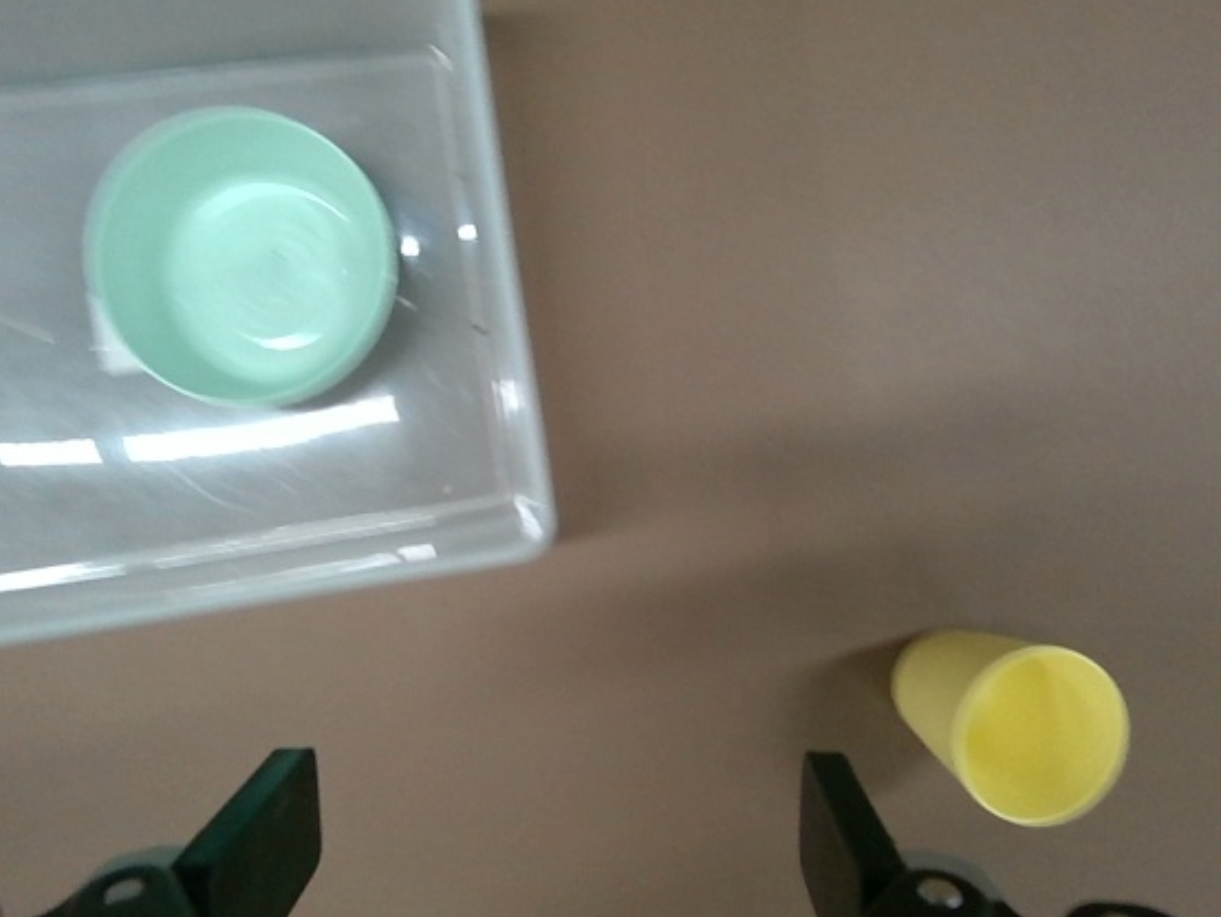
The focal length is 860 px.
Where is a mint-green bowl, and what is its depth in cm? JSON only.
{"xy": [236, 243], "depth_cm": 38.6}
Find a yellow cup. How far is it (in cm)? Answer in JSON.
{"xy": [1019, 717], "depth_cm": 40.9}
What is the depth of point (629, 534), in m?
0.415
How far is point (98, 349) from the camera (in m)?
0.386
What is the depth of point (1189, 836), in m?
0.462
